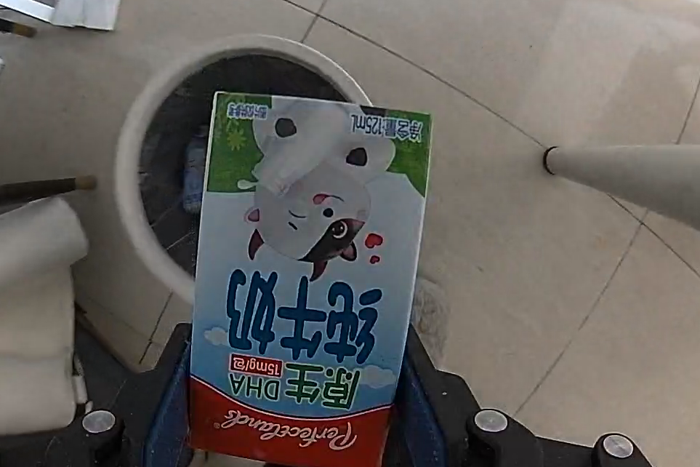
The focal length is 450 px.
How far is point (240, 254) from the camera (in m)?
0.10
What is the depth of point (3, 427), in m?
0.42
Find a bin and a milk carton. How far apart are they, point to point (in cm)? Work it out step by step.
Bin: at (152, 134), depth ≈ 41.1 cm
Milk carton: at (308, 279), depth ≈ 9.7 cm
Offset in the image plane ≈ 16.5 cm
Depth offset = 41.1 − 9.7 = 31.4 cm
Distance = √(offset in the image plane² + depth offset²) = √(16.5² + 31.4²) = 35.5 cm
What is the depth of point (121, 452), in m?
0.07
